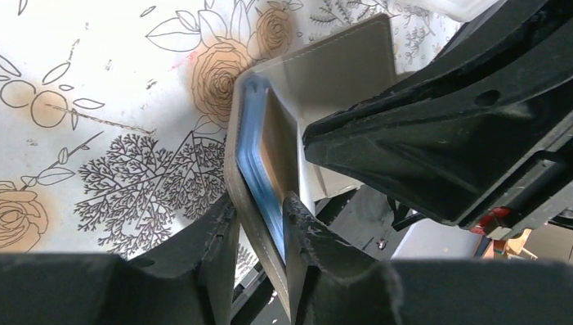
the spot at pixel column 206, row 230 observed depth - 0.098 metres
closer one (the spot at pixel column 503, row 26, the spot at pixel column 105, row 23) - the spot at pixel column 105, row 23
distance from the spot at pixel column 503, row 26 to the spot at pixel column 314, row 171 - 0.106 metres
the spot at pixel column 160, row 176 distance from viewpoint - 0.153 metres
distance camera to the spot at pixel column 64, row 138 - 0.121 metres
